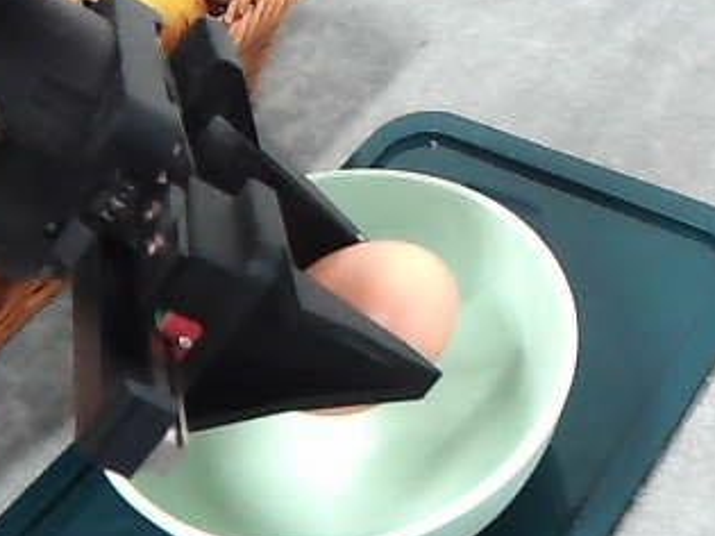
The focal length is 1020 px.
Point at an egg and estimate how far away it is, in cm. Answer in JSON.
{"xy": [400, 285], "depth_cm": 27.6}
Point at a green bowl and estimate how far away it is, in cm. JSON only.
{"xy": [298, 496], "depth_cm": 31.3}
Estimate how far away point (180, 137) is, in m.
0.214
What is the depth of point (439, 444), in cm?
31.7
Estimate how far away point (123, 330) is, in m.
0.211
